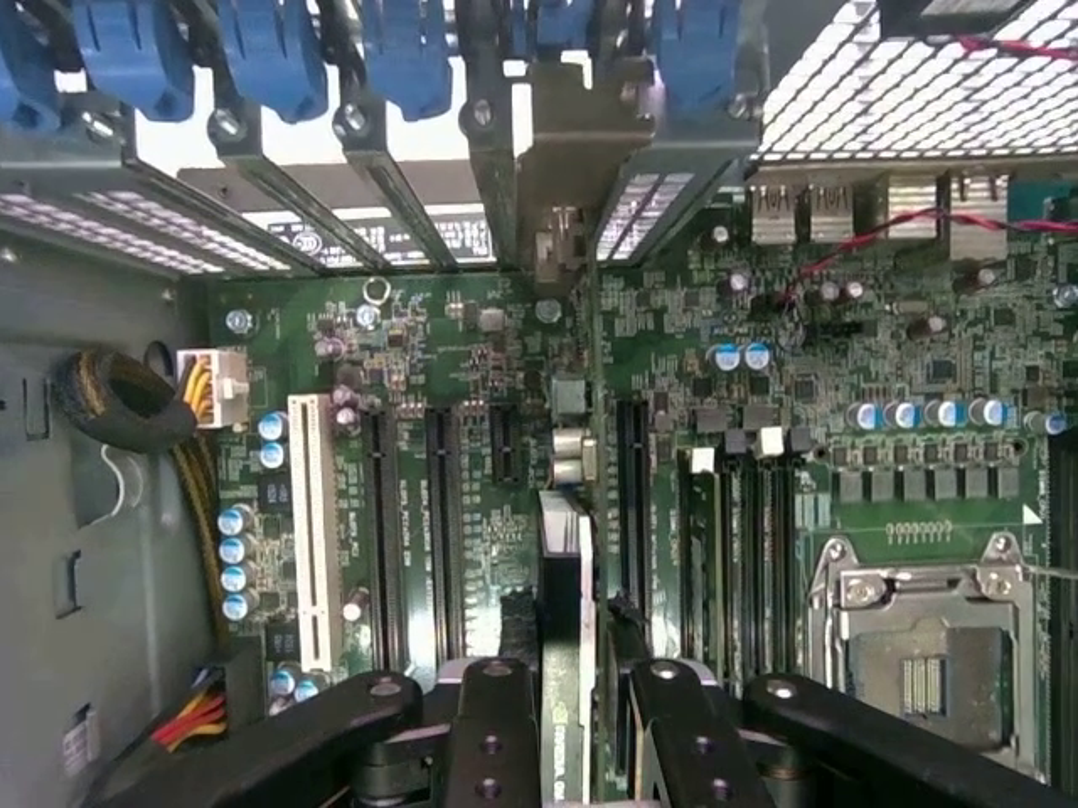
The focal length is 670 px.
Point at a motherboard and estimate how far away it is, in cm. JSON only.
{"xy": [728, 441], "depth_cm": 20.1}
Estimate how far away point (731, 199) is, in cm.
19.1
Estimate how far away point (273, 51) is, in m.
0.090
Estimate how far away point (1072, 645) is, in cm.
22.0
